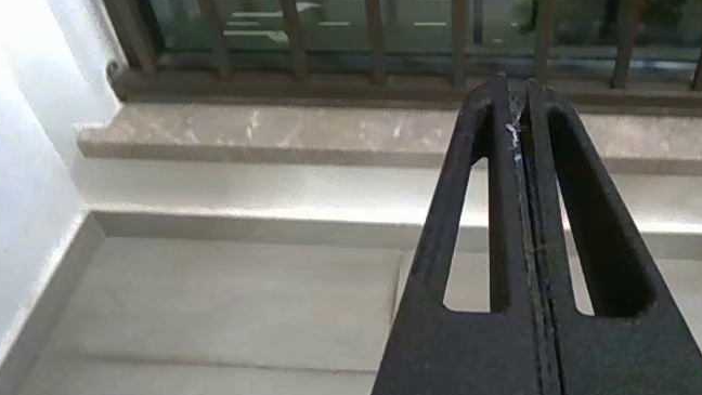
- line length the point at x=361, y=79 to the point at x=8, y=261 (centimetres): 61.3
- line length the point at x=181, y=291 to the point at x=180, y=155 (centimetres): 26.7
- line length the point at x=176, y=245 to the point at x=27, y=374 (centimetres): 30.5
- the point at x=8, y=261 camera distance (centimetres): 119.4
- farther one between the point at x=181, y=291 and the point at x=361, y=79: point at x=181, y=291
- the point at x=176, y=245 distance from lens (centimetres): 137.3
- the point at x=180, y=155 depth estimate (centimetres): 117.7
